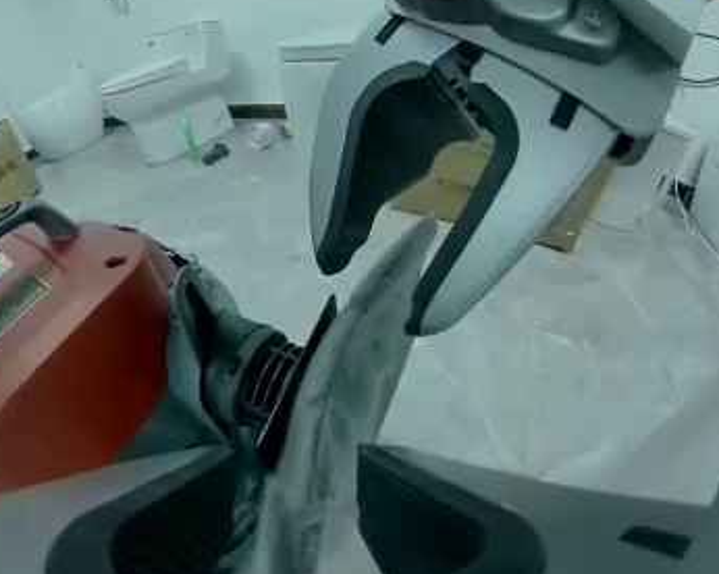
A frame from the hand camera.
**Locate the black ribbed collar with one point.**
(260, 373)

